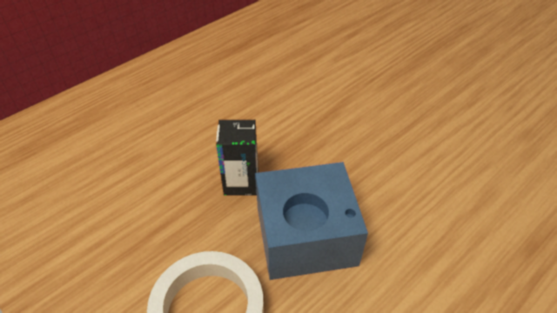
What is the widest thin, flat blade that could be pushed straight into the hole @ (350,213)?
1.0 cm
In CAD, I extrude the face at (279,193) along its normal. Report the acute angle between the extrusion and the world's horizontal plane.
90°
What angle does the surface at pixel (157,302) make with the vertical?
89°
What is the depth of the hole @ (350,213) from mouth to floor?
0.9 cm
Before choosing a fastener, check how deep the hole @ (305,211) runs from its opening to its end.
1.8 cm
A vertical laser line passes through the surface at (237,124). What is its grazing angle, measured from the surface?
90°
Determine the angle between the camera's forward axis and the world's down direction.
42°
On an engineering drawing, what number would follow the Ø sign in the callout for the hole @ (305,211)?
4.3 cm
